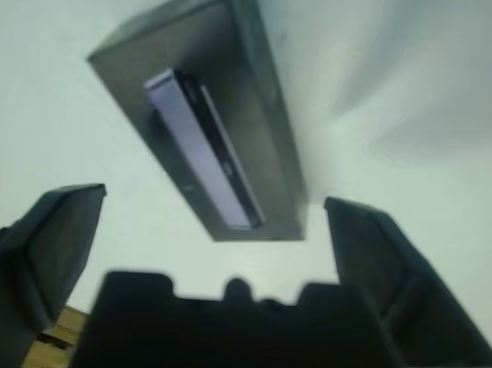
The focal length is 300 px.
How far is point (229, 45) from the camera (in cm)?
9.1
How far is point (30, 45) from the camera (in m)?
0.138
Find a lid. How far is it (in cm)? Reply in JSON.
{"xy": [212, 99], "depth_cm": 10.6}
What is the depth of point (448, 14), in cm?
9.2
